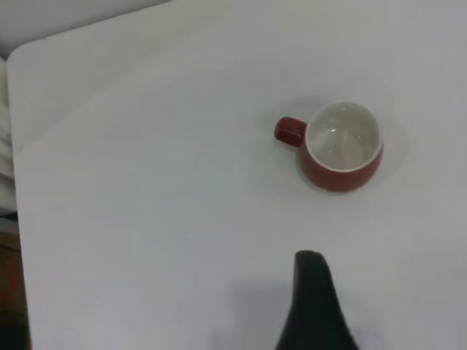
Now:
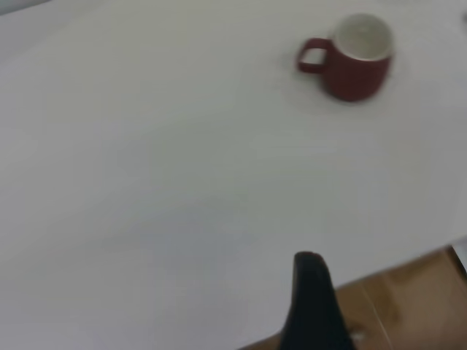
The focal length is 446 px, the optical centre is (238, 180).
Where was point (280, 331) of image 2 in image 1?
on the gripper
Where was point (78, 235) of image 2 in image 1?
[190, 300]
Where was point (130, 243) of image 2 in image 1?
[242, 316]
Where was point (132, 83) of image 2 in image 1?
[247, 126]
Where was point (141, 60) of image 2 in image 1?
[259, 97]
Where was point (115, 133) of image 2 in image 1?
[228, 186]
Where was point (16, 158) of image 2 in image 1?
[130, 206]
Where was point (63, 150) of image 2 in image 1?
[175, 201]
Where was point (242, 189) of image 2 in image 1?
[365, 270]
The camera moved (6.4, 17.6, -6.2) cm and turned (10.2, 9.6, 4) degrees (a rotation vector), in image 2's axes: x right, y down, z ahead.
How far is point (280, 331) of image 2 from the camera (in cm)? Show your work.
Match in image 1: it moves with the camera, so can't triangulate
Estimated depth ≈ 8.8 cm
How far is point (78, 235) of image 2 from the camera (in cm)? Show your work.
Match in image 1: (190, 300)
Lens distortion: small
Without the rotation = (190, 300) rotated by (-10.2, -9.6, -4) degrees = (118, 402)
Disparity in y = 402 - 235 = 167 px
Pixels from centre = 402 - 180 = 222 px
Depth = (focal length · move down - pixels from centre · move ahead) / disparity = (446 · 17.6 - 222 · (-6.2)) / 167 = (7849.6 - (-1376.4)) / 167 = 9226 / 167 = 55.2 cm
